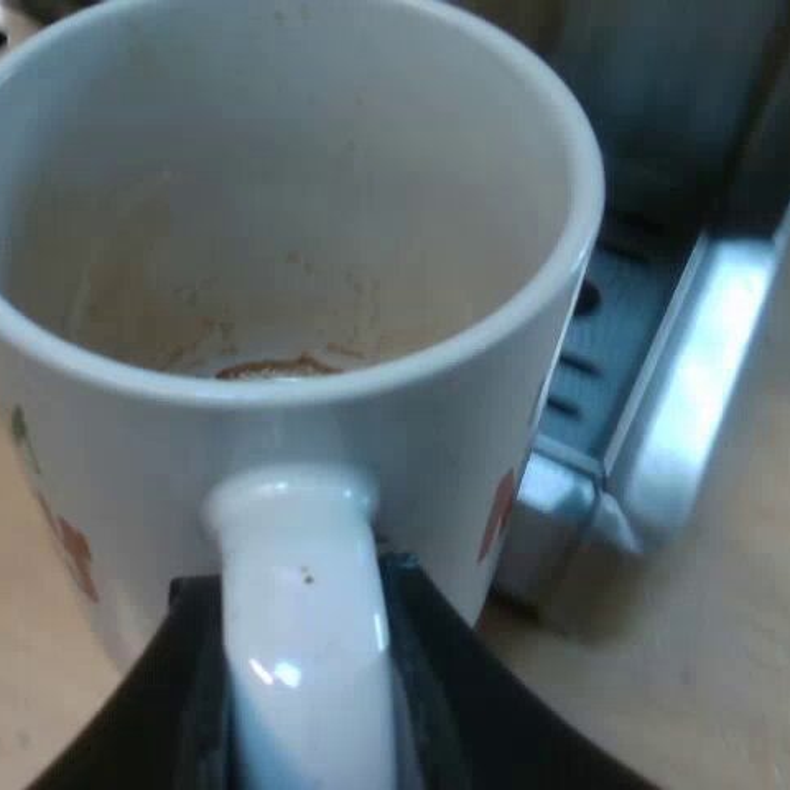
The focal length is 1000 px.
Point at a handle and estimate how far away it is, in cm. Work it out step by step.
Position in the image: (305, 621)
Edge pixels: (223, 637), (386, 622)
Size in pixels = √((386 - 223)² + (637 - 622)²) = 164 px
Physical size ≈ 1.5 cm
Depth = focal length × physical size / size in pixels = 1000 × 1.5 / 164 = 9.1 cm
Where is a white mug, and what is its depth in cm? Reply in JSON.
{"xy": [262, 246], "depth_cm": 17.8}
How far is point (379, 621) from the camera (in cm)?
9.4
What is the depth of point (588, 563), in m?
0.276
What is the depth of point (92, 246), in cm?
15.8
